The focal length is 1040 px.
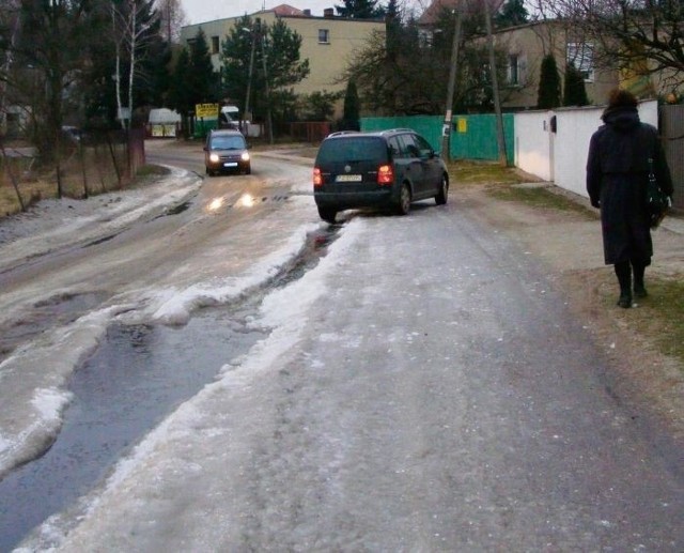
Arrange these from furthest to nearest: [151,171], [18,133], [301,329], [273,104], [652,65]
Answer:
[273,104], [151,171], [18,133], [652,65], [301,329]

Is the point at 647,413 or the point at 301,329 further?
the point at 301,329

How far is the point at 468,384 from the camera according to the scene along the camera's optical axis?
7.01 meters

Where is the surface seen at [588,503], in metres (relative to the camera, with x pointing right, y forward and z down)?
(1.17, 4.94, 1.08)

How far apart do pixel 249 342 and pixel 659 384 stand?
3411 millimetres

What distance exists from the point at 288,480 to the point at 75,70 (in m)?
38.6

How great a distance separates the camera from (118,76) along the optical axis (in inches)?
2505

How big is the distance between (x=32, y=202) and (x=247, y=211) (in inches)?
185

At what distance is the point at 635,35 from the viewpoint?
13242 mm

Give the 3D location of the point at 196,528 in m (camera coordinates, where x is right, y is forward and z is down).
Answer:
(-0.66, 4.70, 1.15)

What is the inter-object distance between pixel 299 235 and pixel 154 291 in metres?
5.17

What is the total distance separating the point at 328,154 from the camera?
737 inches

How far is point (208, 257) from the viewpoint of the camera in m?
14.1

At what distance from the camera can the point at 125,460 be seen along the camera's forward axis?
18.9 ft

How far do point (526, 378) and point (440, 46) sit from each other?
40.8 meters

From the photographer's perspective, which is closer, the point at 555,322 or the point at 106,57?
the point at 555,322

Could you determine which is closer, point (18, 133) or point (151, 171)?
point (18, 133)

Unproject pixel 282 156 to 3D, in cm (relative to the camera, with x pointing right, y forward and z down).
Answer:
(-303, 5288, -611)

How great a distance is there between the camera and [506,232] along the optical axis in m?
15.4

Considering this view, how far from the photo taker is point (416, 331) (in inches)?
340

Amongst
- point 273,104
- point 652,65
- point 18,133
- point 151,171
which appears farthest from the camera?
point 273,104

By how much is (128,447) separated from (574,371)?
313cm

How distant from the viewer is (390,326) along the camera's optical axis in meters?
8.84
